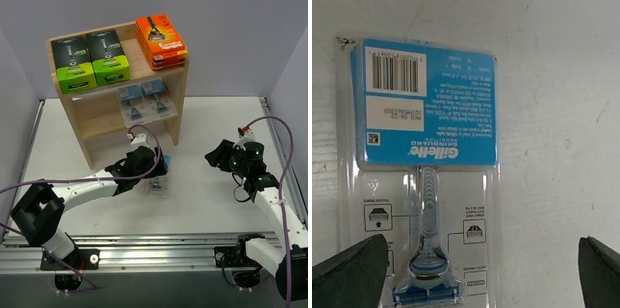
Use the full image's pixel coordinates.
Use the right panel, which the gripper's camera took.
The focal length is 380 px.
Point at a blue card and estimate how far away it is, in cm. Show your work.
Pixel: (427, 128)
Edges: (354, 102), (495, 102)
Size in pixels = 495 − 354 = 141 px
Real size ≈ 8.3 cm
Distance = focal length × real size ÷ size in pixels = 380 × 8.3 ÷ 141 = 22.4 cm
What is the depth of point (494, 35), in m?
0.262
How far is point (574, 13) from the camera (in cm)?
29.1
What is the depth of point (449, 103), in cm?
22.5
